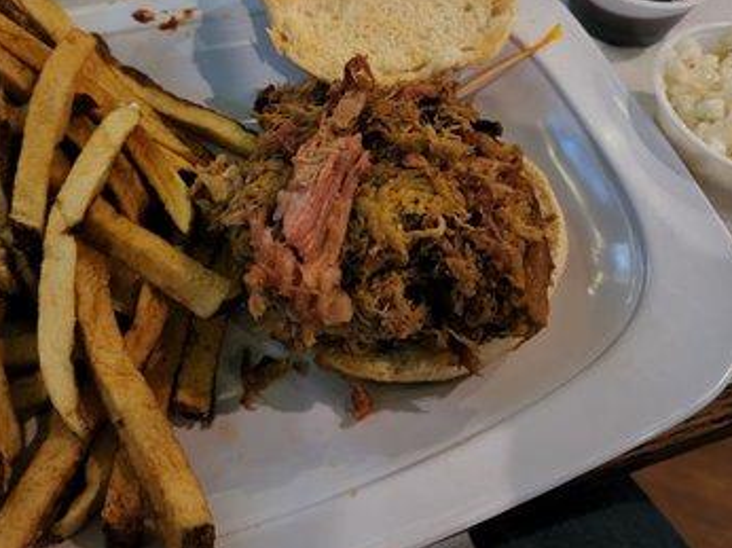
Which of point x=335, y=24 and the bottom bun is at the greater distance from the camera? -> point x=335, y=24
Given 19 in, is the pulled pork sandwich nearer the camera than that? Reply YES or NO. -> YES
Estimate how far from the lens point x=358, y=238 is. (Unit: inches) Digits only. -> 12.5
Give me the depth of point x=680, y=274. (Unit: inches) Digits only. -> 13.7
